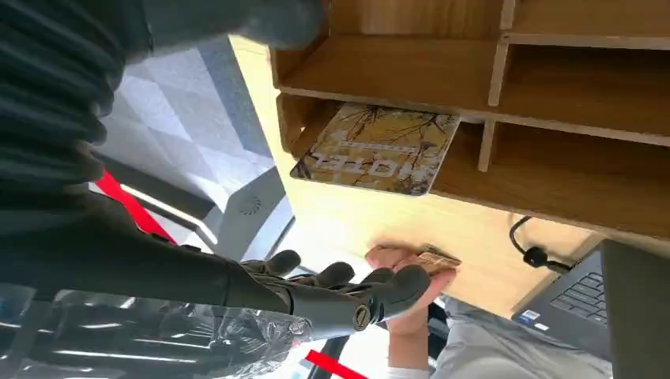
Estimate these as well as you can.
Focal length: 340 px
Operator: what depth is point 620,24 at
Options: 48.7 cm | 10.2 cm | 106.4 cm | 22.3 cm
Robot: 10.2 cm
Operator: I need to know which of point 262,145 and point 592,249 is farther from the camera.
Options: point 592,249 | point 262,145
Robot: point 262,145
Operator: depth of point 384,33
Options: 18.7 cm | 8.9 cm | 39.5 cm
Robot: 18.7 cm
Operator: Measure point 620,24 to point 262,145, straight line.
Options: 202.7 cm | 747.3 cm | 1434.7 cm | 389.2 cm
Robot: 202.7 cm
Operator: Is it more than 100 cm from the camera to point 225,239?
Options: No | Yes
Robot: Yes
Operator: Would you say point 221,115 sits under 98 cm away from the camera?
Options: No | Yes
Robot: No
Operator: Is point 624,362 nearer than 16 cm to the camera or not?
Options: Yes | No
Robot: No
